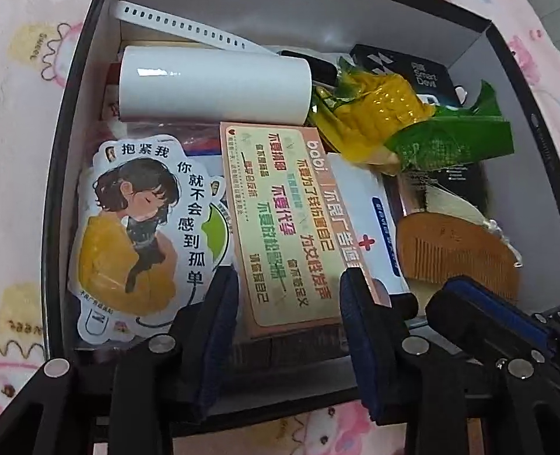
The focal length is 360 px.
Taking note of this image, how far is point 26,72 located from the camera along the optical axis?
6.80 inches

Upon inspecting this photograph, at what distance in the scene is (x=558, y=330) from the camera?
0.410ft

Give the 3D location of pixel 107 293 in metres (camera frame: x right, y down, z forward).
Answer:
(-0.062, 0.025, 0.117)

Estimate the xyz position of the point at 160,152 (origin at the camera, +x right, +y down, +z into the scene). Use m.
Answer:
(-0.055, -0.033, 0.156)

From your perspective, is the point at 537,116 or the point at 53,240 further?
the point at 537,116

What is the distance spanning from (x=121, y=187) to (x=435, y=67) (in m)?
0.275

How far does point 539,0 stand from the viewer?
1.362 ft

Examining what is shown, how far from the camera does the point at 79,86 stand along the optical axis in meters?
0.119

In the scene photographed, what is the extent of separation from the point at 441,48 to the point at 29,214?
1.086 feet

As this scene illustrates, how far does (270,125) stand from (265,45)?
4.17 inches

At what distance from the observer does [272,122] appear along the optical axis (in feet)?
0.585

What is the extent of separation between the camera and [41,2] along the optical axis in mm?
184

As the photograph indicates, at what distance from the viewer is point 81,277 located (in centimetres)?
11.5

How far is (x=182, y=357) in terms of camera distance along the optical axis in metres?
0.078

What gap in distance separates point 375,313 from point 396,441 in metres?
0.221

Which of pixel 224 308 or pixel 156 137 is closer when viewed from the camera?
pixel 224 308

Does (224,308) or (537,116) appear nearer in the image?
(224,308)

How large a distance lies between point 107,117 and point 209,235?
8.6 cm

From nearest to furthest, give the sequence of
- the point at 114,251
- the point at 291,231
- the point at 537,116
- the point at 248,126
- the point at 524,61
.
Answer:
the point at 114,251 → the point at 291,231 → the point at 248,126 → the point at 537,116 → the point at 524,61

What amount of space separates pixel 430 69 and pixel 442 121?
0.512ft

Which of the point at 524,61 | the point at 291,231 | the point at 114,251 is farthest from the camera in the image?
the point at 524,61

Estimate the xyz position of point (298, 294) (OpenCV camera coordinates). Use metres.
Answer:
(0.007, 0.026, 0.136)

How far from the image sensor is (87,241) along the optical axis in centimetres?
12.3
